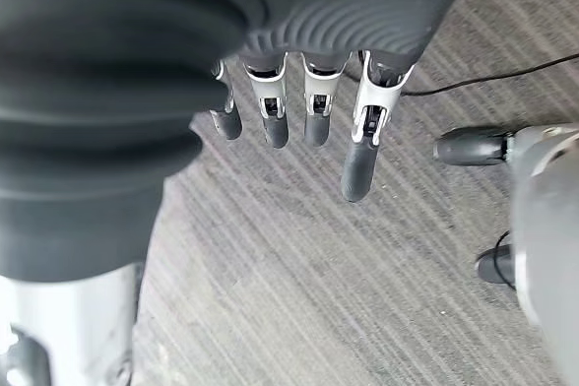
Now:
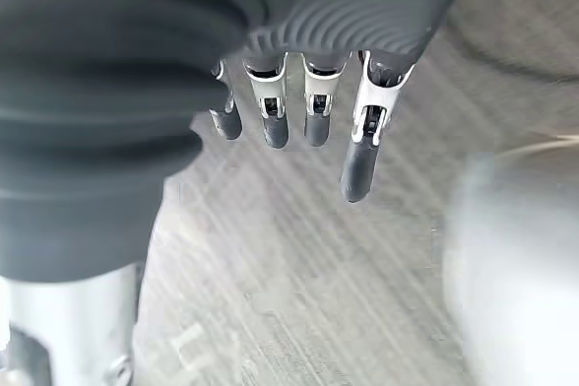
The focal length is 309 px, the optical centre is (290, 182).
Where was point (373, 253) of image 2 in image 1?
[281, 253]
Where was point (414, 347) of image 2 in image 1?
[320, 335]
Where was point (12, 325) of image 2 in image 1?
on the gripper
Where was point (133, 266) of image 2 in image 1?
on the gripper
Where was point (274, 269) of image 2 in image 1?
[195, 278]
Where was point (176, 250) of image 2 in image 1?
hidden
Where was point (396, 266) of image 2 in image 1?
[300, 263]
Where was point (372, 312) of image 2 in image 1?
[284, 308]
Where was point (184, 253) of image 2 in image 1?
hidden
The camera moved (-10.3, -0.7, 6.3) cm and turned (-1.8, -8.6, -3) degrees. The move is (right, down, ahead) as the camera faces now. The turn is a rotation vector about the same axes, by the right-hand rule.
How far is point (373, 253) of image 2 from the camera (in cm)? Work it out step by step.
In image 1: (281, 253)
Lens distortion: small
With the camera's turn undone = (281, 253) rotated by (1.8, 8.6, 3) degrees = (324, 244)
Parallax in x = 324 − 373 = -49 px
Pixels from centre = 324 − 290 = 34 px
Depth = (focal length × move right − pixels from centre × move ahead) / parallax = (309 × (-10.3) − 34 × 6.3) / (-49) = (-3182.7 − 214.2) / (-49) = -3396.9 / (-49) = 69.3 cm
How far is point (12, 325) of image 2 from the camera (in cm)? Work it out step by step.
In image 1: it moves with the camera, so can't triangulate
Depth by eye ≈ 4.3 cm
